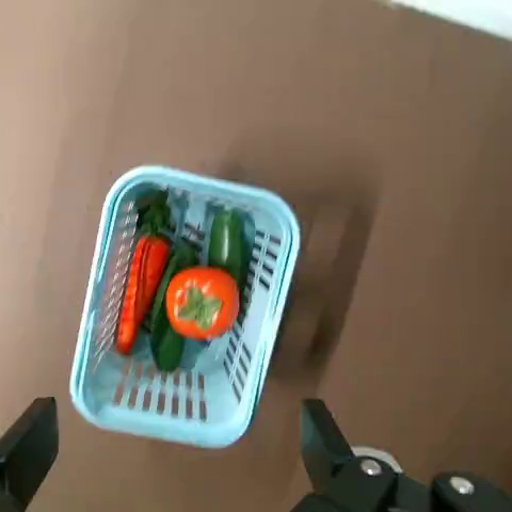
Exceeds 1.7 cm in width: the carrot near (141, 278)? yes
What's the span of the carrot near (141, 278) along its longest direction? 16.2 cm
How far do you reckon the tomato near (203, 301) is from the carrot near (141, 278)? 9.3 cm
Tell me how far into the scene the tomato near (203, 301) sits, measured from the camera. 48.5 cm
